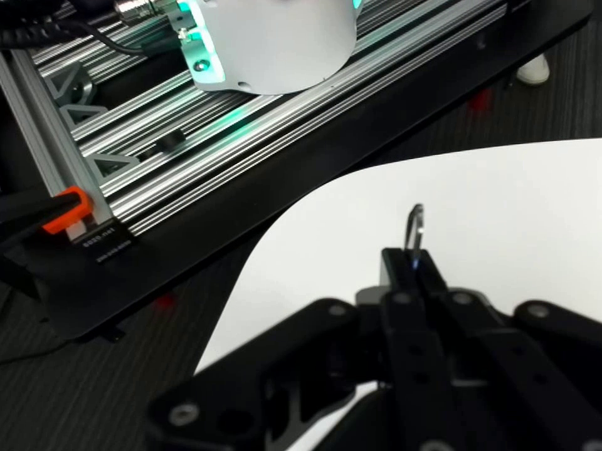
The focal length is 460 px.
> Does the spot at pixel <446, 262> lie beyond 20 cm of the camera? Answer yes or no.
Yes.
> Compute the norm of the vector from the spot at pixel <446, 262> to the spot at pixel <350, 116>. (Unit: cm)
17.0 cm.
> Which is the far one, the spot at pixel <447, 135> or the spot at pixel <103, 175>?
The spot at pixel <447, 135>.
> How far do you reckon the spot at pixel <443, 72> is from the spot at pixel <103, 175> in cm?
32.7 cm.
